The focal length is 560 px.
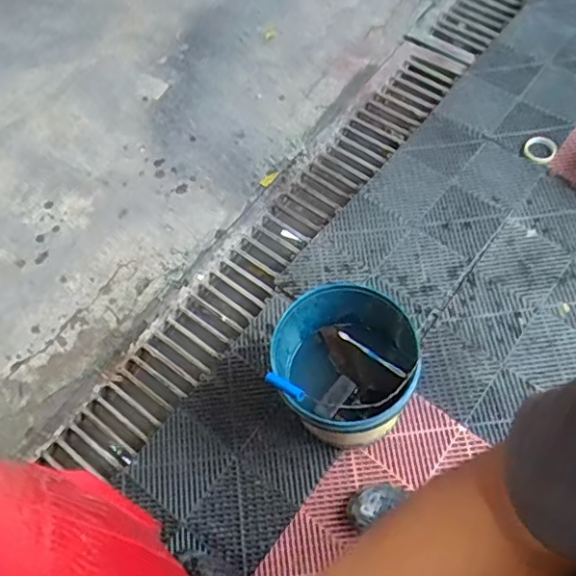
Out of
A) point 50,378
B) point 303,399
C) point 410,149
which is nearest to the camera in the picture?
point 303,399

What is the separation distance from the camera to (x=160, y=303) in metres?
1.649

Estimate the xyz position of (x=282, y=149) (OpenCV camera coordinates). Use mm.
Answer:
(-19, -484, 1975)

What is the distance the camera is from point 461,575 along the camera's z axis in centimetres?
35.9

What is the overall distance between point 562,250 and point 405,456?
790 millimetres

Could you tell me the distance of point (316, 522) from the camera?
52.49 inches

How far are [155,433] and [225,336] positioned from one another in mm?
316

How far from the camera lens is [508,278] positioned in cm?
161.9

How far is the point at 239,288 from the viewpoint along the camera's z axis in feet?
5.489

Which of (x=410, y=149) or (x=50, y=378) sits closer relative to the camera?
(x=50, y=378)

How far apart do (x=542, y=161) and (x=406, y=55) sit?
0.875 metres

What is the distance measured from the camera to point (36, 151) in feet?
6.384

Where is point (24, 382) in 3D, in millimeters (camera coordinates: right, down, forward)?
(-722, 260, 1546)

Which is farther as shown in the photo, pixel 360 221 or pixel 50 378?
pixel 360 221

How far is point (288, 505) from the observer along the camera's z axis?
135.1cm

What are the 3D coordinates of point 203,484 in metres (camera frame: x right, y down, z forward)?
(-0.209, 0.488, 1.396)

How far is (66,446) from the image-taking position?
1480mm

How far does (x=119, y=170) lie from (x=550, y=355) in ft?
4.725

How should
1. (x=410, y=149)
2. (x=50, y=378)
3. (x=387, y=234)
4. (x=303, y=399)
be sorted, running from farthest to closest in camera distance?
(x=410, y=149)
(x=387, y=234)
(x=50, y=378)
(x=303, y=399)

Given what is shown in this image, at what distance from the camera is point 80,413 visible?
4.988ft

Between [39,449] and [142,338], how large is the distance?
388 millimetres

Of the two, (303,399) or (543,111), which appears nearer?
(303,399)

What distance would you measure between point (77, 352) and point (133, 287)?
0.243 m
